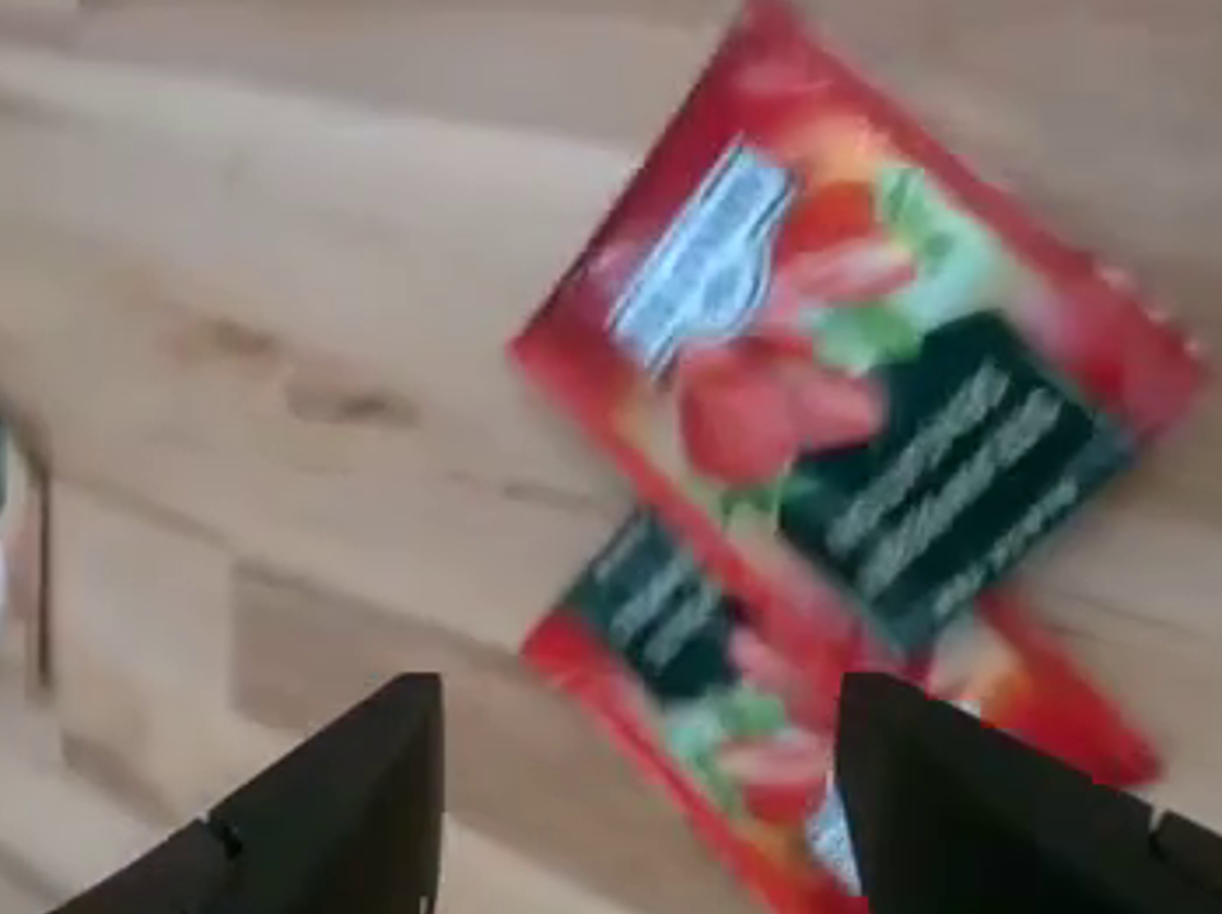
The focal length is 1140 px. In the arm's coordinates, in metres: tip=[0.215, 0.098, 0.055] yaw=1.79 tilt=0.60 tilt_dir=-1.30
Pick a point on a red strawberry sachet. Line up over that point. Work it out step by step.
Red strawberry sachet: pixel (863, 372)
Going straight down, the gripper lands at: (876, 518)
Gap right in the image ≈ -0.004 m
Gap up in the image ≈ 0.019 m
Image right, in the arm's axes = (cos(yaw), sin(yaw)) = (cos(1.79), sin(1.79)) = (-0.217, 0.976)
Image up, in the arm's axes = (-sin(yaw), cos(yaw)) = (-0.976, -0.217)
Move = gap right × image right + gap up × image up = -0.004 × (-0.217, 0.976) + 0.019 × (-0.976, -0.217) = (-0.018, -0.008) m
New position = tip + move = (0.215, 0.098) + (-0.018, -0.008) = (0.197, 0.090) m
Length of the move = √((-0.018)² + (-0.008)²) = 0.01970 m
Lined up to begin with (within 0.02 m)? 0.01970 < 0.02, so yes
